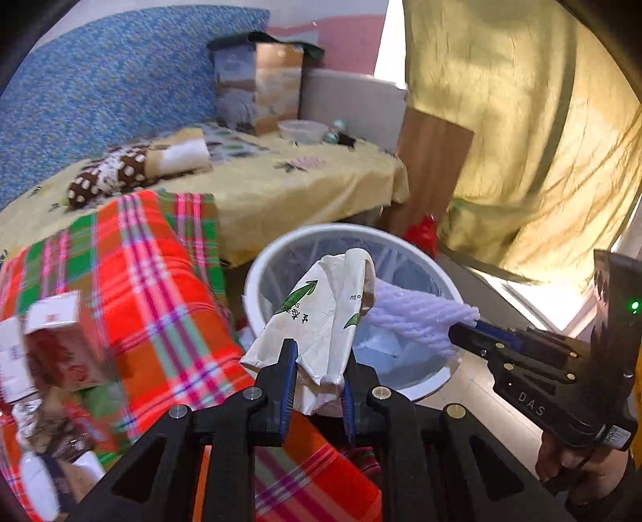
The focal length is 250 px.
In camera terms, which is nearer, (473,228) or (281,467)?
(281,467)

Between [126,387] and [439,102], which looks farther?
[439,102]

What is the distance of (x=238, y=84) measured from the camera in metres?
0.861

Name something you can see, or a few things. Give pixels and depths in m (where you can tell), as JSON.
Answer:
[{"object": "red-green plaid cloth", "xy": [153, 281], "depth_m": 0.208}, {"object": "white waste bin", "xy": [257, 273], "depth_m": 0.246}, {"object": "pale purple foam net", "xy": [417, 317]}, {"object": "yellow sheet", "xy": [281, 189], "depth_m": 0.610}]

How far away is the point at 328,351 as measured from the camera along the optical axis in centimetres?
10.6

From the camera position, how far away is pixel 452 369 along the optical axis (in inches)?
7.52

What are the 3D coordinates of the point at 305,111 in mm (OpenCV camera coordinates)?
(-76, -940, 1129)

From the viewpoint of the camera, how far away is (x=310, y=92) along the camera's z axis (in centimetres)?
104.6

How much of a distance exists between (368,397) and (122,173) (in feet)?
2.538

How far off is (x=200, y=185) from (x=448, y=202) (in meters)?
0.903

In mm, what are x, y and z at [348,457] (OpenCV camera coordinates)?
(30, 177, 203)

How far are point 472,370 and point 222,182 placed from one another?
3.427 ft

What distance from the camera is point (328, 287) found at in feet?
0.440

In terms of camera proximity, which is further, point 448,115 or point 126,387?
point 448,115

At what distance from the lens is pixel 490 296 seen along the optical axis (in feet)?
3.070

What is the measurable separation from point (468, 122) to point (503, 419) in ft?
3.773

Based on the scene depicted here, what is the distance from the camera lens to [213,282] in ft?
1.317

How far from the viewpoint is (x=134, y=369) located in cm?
14.9
